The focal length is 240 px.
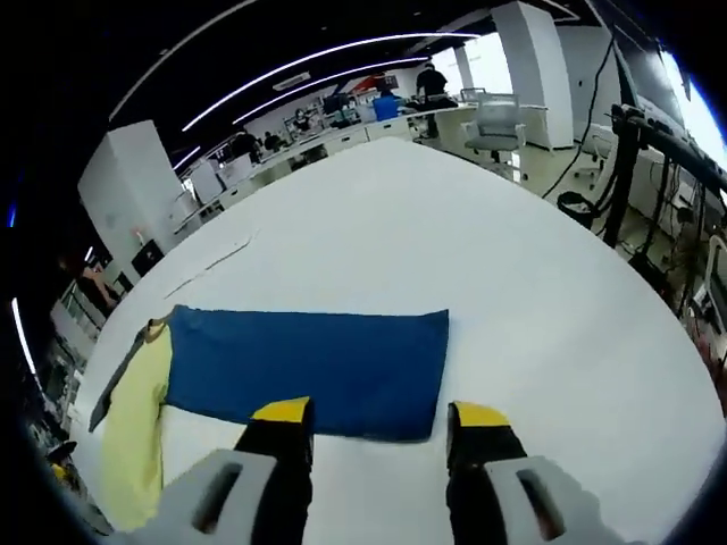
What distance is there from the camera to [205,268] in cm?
43.3

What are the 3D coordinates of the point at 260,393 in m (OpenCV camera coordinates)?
(-0.093, 0.085, 0.165)

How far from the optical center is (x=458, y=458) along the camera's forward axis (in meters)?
0.062

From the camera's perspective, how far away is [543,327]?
0.135 meters

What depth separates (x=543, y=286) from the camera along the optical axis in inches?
6.20

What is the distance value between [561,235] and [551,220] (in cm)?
3.1

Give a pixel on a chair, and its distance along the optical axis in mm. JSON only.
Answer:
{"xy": [493, 114], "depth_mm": 1678}

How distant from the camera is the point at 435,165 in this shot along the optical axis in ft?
1.399

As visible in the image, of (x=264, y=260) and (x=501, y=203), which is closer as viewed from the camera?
(x=501, y=203)

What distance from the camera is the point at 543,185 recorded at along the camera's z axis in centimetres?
168.3

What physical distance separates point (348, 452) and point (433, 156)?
56.1cm

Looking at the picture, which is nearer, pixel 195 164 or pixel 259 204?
pixel 259 204

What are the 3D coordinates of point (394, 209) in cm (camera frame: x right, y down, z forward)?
(2.6, -11.1, 32.2)

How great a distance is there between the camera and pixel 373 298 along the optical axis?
0.208 meters

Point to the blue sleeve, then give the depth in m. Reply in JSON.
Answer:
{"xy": [307, 366], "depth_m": 0.174}

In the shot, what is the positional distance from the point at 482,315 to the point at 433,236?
0.379 ft

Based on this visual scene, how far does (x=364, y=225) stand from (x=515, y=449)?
298mm

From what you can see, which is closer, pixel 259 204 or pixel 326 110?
pixel 259 204

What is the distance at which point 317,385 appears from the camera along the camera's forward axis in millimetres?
159
